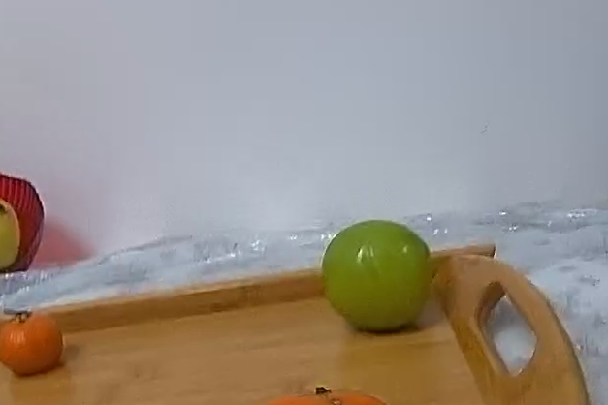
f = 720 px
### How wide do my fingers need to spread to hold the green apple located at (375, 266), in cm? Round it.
About 6 cm

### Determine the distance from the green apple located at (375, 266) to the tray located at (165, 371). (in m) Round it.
About 0.13 m

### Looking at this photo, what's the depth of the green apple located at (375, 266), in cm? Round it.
About 37 cm

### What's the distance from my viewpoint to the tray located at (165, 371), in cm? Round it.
About 38 cm

